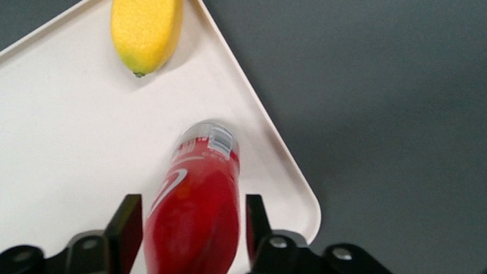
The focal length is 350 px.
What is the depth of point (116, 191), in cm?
29.6
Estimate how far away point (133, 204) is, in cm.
14.0
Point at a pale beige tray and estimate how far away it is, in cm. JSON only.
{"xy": [33, 146], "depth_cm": 29.4}
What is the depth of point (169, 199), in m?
0.143
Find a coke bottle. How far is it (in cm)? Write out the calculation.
Location: (199, 187)
Edge pixels: (148, 215), (239, 215)
Size in pixels = 239 - 148 = 91 px
True size ≈ 3.8 cm
Depth = focal length · true size / size in pixels = 350 · 3.8 / 91 = 14.6 cm
